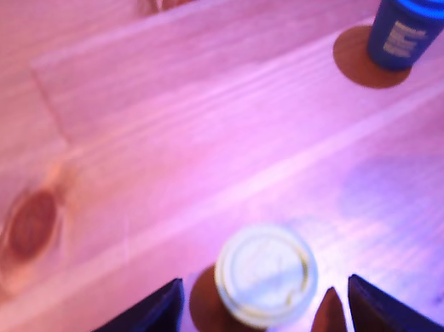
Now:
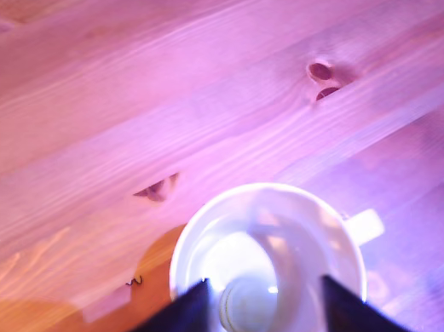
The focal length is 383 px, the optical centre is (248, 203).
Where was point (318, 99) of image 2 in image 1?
out of view
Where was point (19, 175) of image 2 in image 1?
out of view
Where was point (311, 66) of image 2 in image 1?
out of view
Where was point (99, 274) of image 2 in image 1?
out of view
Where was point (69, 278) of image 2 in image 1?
out of view
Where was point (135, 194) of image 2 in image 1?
out of view
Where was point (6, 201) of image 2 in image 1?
out of view
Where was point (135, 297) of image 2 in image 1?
out of view
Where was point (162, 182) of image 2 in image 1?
out of view
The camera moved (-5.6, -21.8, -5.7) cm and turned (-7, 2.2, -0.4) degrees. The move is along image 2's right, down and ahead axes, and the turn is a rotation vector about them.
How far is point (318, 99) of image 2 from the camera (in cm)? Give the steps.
Same point in image 1: out of view, so can't triangulate
Depth by eye ≈ 27.4 cm
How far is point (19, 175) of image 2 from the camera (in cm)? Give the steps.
Same point in image 1: out of view, so can't triangulate
Depth by eye ≈ 23.7 cm
